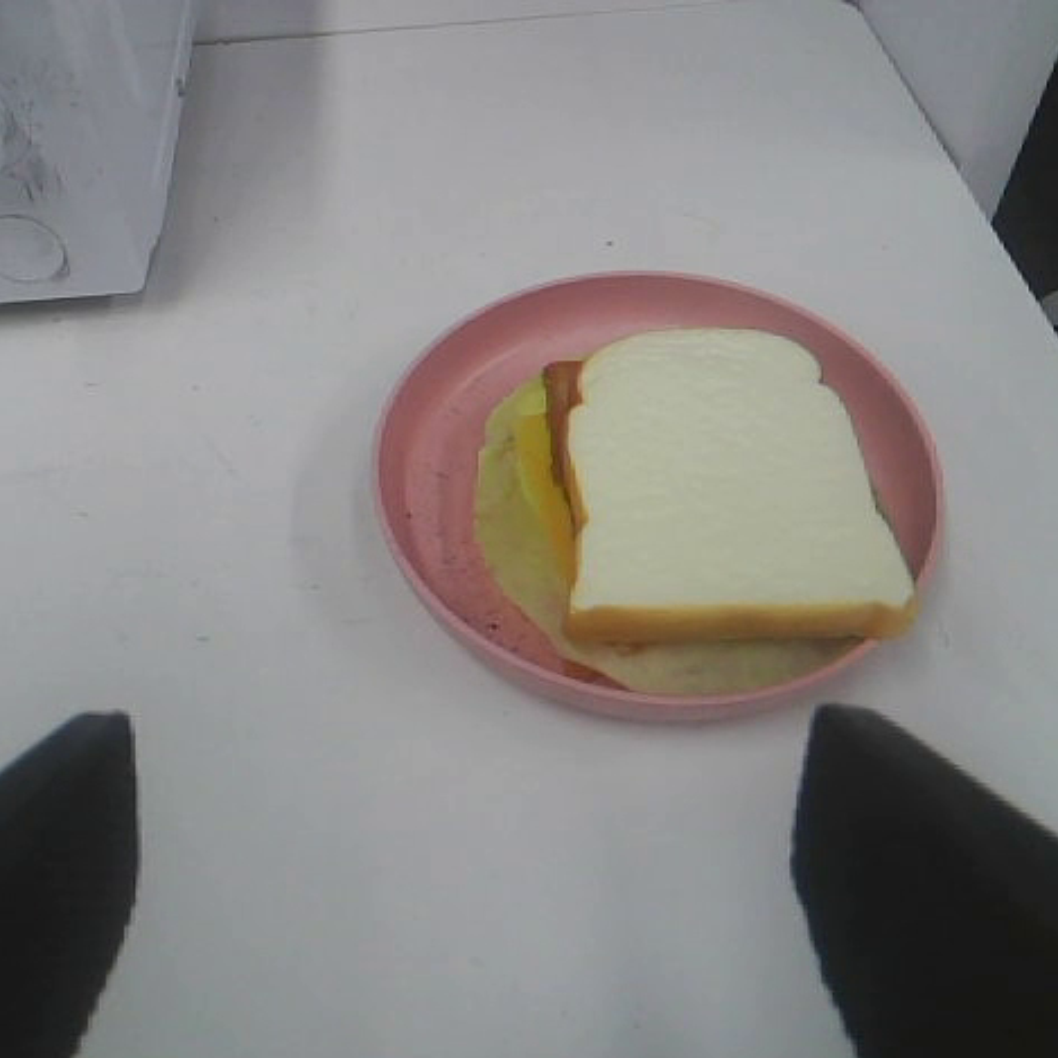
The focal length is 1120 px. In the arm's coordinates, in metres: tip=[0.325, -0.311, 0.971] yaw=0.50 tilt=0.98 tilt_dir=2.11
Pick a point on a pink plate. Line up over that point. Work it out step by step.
Pink plate: pixel (425, 483)
Where the gripper would land: below the image
Error right in the image: about -0.022 m
Error up in the image: about 0.221 m
Image right, in the arm's axes = (cos(yaw), sin(yaw)) = (cos(0.50), sin(0.50)) = (0.878, 0.479)
Image up, in the arm's axes = (-sin(yaw), cos(yaw)) = (-0.479, 0.878)
Move = error right * image right + error up * image up = -0.022 * (0.878, 0.479) + 0.221 * (-0.479, 0.878) = (-0.125, 0.184) m
New position = tip + move = (0.325, -0.311) + (-0.125, 0.184) = (0.200, -0.127) m
Length of the move = sqrt((-0.125)^2 + 0.184^2) = 0.222 m
Lined up before the move (within 0.02 m)? 0.222 >= 0.02, so no
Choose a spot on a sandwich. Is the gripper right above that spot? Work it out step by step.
Sandwich: pixel (727, 483)
Where the gripper would land: below the image
Error right in the image: about 0.085 m
Error up in the image: about 0.183 m
Image right, in the arm's axes = (cos(yaw), sin(yaw)) = (cos(0.50), sin(0.50)) = (0.878, 0.479)
Image up, in the arm's axes = (-sin(yaw), cos(yaw)) = (-0.479, 0.878)
Move = error right * image right + error up * image up = 0.085 * (0.878, 0.479) + 0.183 * (-0.479, 0.878) = (-0.013, 0.201) m
New position = tip + move = (0.325, -0.311) + (-0.013, 0.201) = (0.312, -0.110) m
Length of the move = sqrt((-0.013)^2 + 0.201^2) = 0.201 m
Lined up (within 0.02 m)? 0.201 >= 0.02, so no
